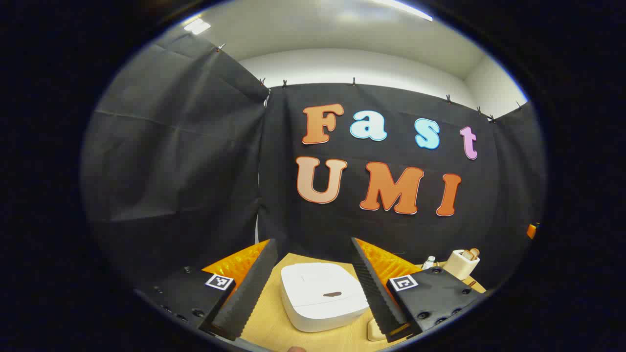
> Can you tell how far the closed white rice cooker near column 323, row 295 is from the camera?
Approximately 14.8 in.
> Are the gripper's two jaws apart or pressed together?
The two jaws are apart, with a gap between them.
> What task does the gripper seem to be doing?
It seems to be reaching toward the rounded white appliance on the table, perhaps to operate it.
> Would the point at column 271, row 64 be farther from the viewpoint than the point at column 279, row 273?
Yep.
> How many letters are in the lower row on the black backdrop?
Three letters
